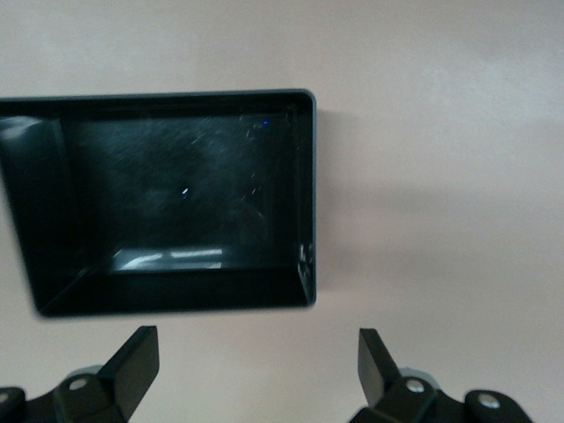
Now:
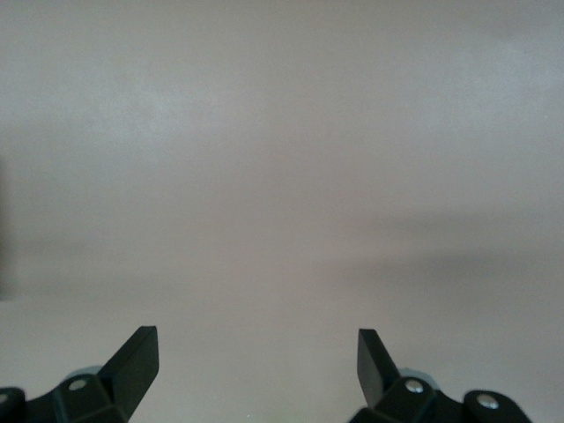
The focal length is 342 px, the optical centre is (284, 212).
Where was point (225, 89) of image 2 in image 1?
[144, 59]
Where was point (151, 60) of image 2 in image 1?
[46, 0]
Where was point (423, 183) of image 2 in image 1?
[366, 210]
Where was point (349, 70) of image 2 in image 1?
[300, 63]
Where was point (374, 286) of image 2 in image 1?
[296, 314]
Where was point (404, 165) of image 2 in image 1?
[349, 186]
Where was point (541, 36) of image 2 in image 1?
[524, 65]
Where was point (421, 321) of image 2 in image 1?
[341, 354]
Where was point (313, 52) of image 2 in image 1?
[259, 32]
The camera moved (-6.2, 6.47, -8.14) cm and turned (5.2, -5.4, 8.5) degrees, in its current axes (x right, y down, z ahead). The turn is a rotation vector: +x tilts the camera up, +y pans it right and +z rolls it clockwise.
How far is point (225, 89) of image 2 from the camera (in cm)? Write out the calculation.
Match in image 1: (144, 59)
Lens distortion: small
Without the rotation = (144, 59) rotated by (-5.2, 5.4, -8.5) degrees = (167, 118)
Shift in x = 167 - 225 = -58 px
Pixels from centre = 167 - 284 = -117 px
Depth = (focal length · move right - pixels from centre · move ahead) / shift = (342 · (-6.2) - (-117) · (-8.14)) / (-58) = (-2120.4 - 952.38) / (-58) = -3072.78 / (-58) = 53.0 cm
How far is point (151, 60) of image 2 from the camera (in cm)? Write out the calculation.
Match in image 1: (46, 0)
Lens distortion: small
Without the rotation = (46, 0) rotated by (-5.2, 5.4, -8.5) degrees = (77, 82)
Shift in x = 77 - 151 = -74 px
Pixels from centre = 77 - 284 = -207 px
Depth = (focal length · move right - pixels from centre · move ahead) / shift = (342 · (-6.2) - (-207) · (-8.14)) / (-74) = (-2120.4 - 1684.98) / (-74) = -3805.38 / (-74) = 51.4 cm
